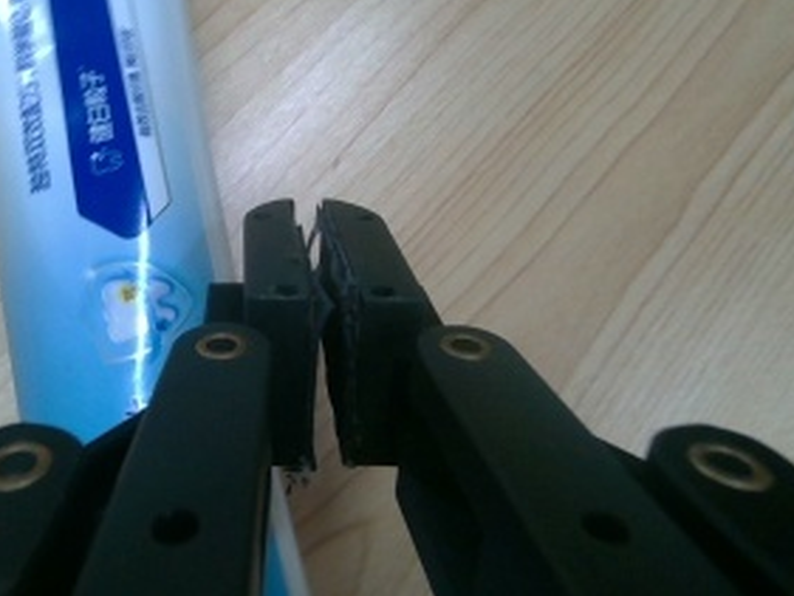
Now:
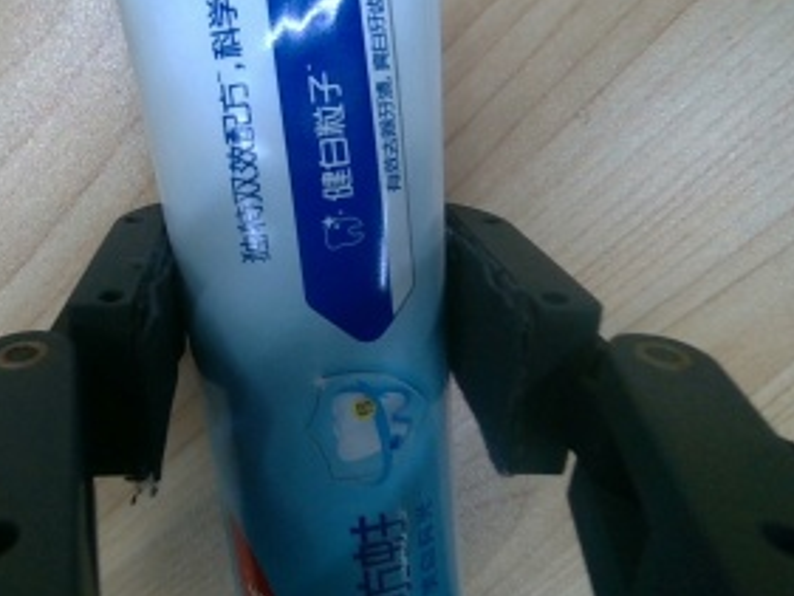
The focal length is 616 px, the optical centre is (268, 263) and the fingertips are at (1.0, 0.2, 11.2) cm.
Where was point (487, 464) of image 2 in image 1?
[337, 456]
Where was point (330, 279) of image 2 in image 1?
[99, 198]
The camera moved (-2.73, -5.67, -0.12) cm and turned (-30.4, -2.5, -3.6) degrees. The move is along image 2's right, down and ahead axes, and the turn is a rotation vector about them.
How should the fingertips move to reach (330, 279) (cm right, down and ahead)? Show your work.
Same point in image 1: (99, 198)
Lens distortion: small
Without the rotation = (99, 198) rotated by (30.4, 2.5, 3.6) degrees = (109, -201)
Parallax in y = -201 - 279 = -480 px
Pixels from centre = -201 - 263 = -464 px
Depth = (focal length * move down - pixels from centre * move ahead) / parallax = (616 * (-5.67) - (-464) * (-0.12)) / (-480) = (-3492.72 - 55.68) / (-480) = -3548.4 / (-480) = 7.4 cm
Right of the camera = (x - centre x) * depth / focal length = (330 - 268) * 7.4 / 616 = 0.7 cm
Down from the camera = (y - centre y) * depth / focal length = (279 - 263) * 7.4 / 616 = 0.2 cm
From the fingertips = (right, down, depth) - fingertips = (0.7, 0.2, 7.4) - (1.0, 0.2, 11.2) = (-0.3, 0.0, -3.8) cm
Would closing now pinch that exact spot? maybe
